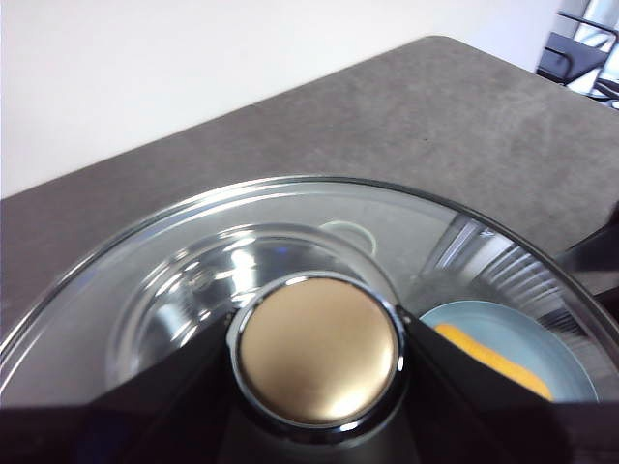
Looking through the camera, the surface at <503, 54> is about 137.2 cm away.
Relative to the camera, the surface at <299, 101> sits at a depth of 86.6 cm.
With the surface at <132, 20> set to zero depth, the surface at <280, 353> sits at -53.3 cm.
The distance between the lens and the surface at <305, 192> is 22.3 cm.
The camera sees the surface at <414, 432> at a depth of 10.8 cm.
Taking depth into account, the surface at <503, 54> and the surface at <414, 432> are 150.7 cm apart.
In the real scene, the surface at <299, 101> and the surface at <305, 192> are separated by 68.6 cm, point to point.
